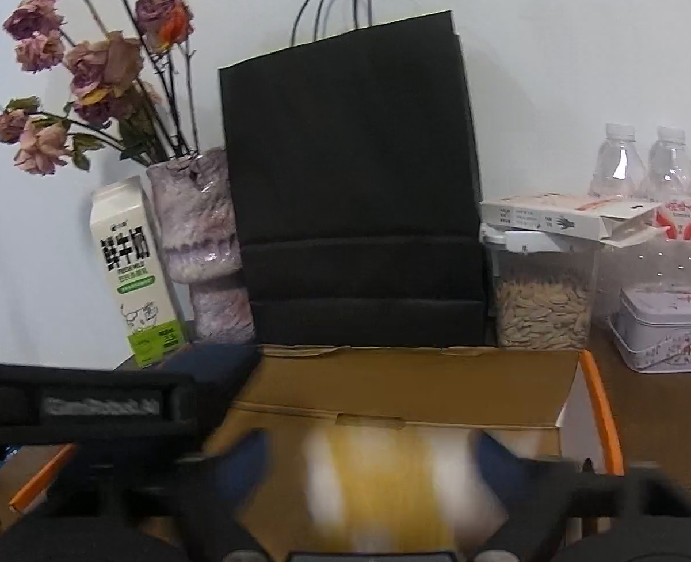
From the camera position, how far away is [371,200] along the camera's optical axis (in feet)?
1.291

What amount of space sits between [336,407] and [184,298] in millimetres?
300

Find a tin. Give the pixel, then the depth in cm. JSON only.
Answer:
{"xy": [671, 329], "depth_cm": 30.2}

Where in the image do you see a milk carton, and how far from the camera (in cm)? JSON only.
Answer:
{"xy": [136, 277], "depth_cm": 48.2}

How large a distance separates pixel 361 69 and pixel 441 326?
0.255 metres

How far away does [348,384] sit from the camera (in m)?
0.329

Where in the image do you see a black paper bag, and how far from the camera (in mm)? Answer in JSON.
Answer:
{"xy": [354, 197], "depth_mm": 399}

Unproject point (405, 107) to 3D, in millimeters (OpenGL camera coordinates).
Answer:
(50, 152, -349)

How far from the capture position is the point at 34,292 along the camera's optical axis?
864mm

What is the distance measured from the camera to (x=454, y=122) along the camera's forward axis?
1.098ft

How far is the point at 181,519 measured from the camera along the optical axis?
6.3 cm

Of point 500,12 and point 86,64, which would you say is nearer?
point 86,64

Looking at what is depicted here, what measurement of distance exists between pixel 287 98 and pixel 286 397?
0.281 metres

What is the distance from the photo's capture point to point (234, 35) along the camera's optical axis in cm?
49.1

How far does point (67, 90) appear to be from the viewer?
0.622m

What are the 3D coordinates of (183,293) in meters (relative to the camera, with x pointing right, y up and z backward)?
(-0.215, -0.012, -0.541)

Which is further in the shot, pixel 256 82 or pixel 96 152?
pixel 96 152

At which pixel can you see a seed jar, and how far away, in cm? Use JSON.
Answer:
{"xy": [541, 306], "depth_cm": 37.6}

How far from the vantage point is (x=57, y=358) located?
3.027 ft

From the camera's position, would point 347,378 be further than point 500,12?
No

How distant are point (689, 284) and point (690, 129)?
177mm
